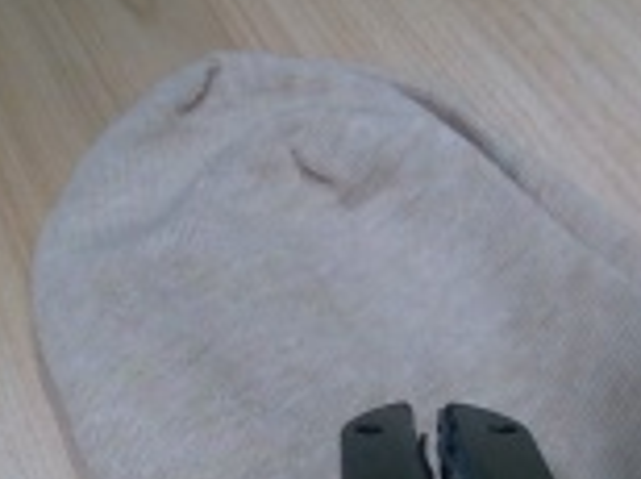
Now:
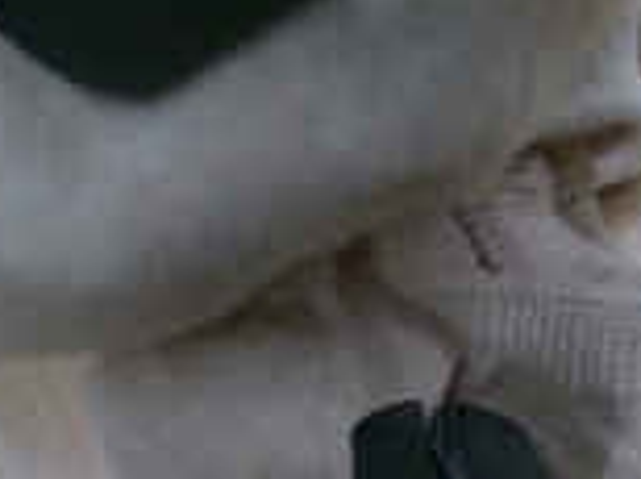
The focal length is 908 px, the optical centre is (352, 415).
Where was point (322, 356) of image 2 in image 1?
moved
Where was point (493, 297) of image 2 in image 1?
out of view
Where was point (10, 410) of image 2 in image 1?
out of view
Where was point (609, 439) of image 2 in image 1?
out of view
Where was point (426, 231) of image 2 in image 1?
out of view
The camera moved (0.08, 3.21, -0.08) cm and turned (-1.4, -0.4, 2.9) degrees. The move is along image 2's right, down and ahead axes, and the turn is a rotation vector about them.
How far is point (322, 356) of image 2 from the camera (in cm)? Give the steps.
Match in image 1: it moved, so can't triangulate
Depth by eye ≈ 10.6 cm
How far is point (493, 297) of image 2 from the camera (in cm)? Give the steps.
Match in image 1: out of view, so can't triangulate
Depth by eye ≈ 9.9 cm
